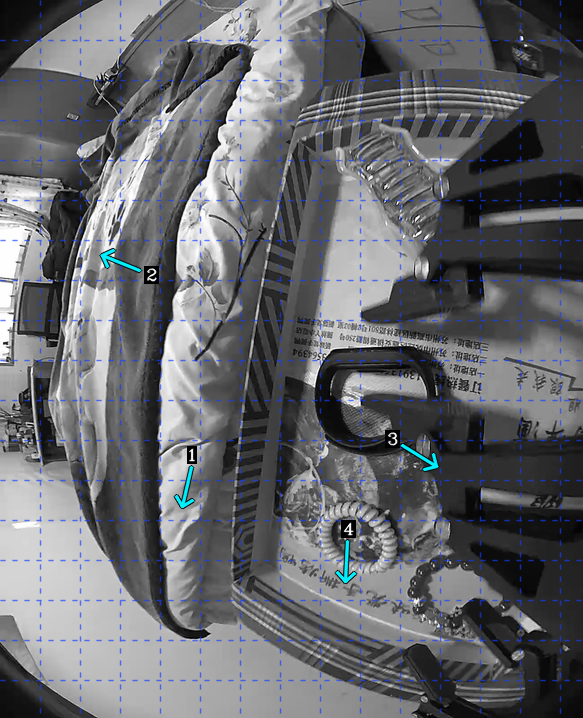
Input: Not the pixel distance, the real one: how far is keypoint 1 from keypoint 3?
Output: 16.3 inches
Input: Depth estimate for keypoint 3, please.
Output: 2.8 inches
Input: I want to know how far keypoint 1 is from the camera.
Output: 14.1 inches
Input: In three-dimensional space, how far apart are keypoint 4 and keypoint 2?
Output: 38.2 inches
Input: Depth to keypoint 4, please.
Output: 5.8 inches
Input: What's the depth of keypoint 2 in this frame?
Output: 26.0 inches
